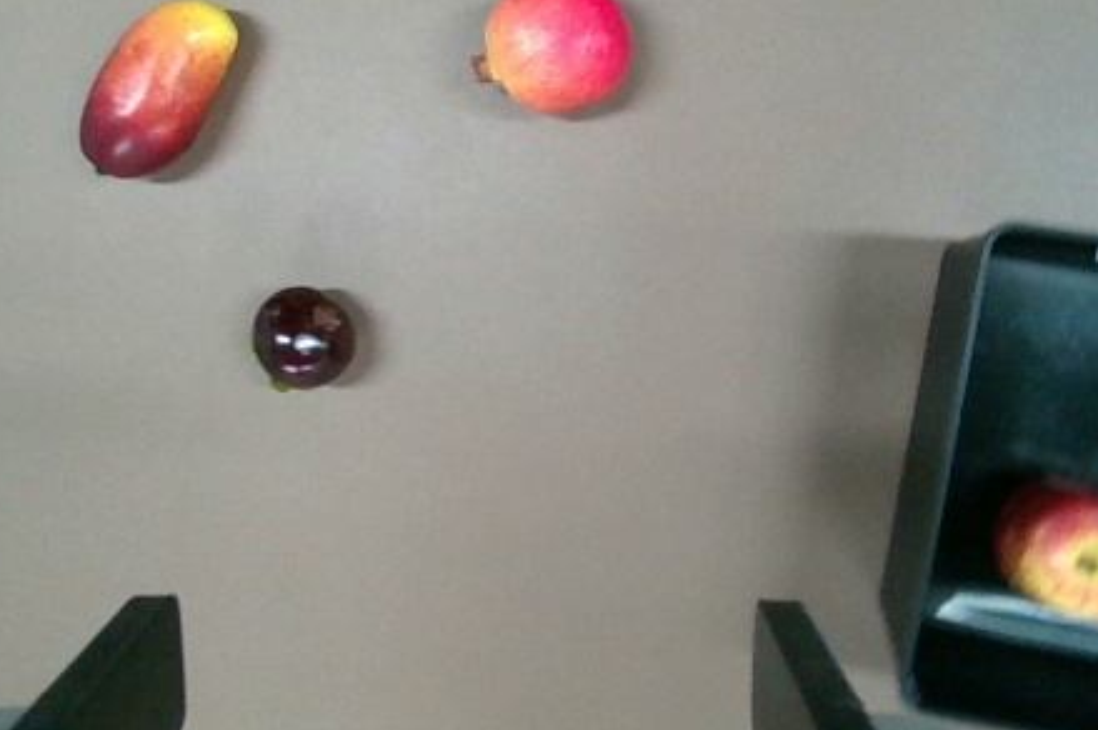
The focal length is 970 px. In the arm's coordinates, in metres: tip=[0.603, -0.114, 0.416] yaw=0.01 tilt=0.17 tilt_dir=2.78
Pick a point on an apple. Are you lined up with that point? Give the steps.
Apple: at (1074, 546)
Going straight down, the gripper lands at: (622, 366)
Offset right in the image ~ 0.229 m
Offset up in the image ~ -0.083 m
Image right, in the arm's axes = (cos(yaw), sin(yaw)) = (cos(0.01), sin(0.01)) = (1.000, 0.010)
Image up, in the arm's axes = (-sin(yaw), cos(yaw)) = (-0.010, 1.000)
Move = offset right * image right + offset up * image up = 0.229 * (1.000, 0.010) + (-0.083) * (-0.010, 1.000) = (0.230, -0.081) m
Goal = tip + move = (0.603, -0.114) + (0.230, -0.081) = (0.833, -0.195) m
Length of the move = sqrt(0.230**2 + (-0.081)**2) = 0.244 m
Lined up (within 0.02 m)? 0.244 >= 0.02, so no
